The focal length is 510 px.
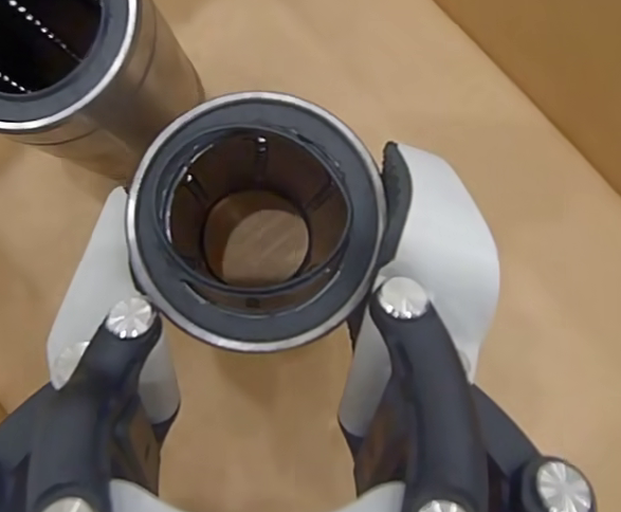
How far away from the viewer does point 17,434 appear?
0.08m

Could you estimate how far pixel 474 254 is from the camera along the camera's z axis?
0.10m

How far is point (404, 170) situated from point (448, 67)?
78mm

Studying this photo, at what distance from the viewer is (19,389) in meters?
0.17

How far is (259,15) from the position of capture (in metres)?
0.17

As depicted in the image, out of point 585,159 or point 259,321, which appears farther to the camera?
point 585,159

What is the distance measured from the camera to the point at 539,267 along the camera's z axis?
16.8 cm

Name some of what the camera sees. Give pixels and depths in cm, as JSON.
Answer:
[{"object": "dark metal-rimmed cylindrical bearing", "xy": [152, 260], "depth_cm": 10.2}]

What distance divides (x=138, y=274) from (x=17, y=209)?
0.10 metres

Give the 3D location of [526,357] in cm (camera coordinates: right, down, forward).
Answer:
(6.8, 3.2, 16.8)

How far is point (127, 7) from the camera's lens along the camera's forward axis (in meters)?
0.10

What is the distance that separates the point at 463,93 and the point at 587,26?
0.145ft

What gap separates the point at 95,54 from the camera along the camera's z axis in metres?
0.10

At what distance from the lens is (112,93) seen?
106 mm

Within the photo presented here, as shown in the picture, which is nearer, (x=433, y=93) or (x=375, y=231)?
(x=375, y=231)

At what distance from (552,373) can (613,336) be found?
0.02m

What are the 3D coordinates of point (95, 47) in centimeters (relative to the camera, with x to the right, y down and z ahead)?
(-4.7, -4.5, 10.3)
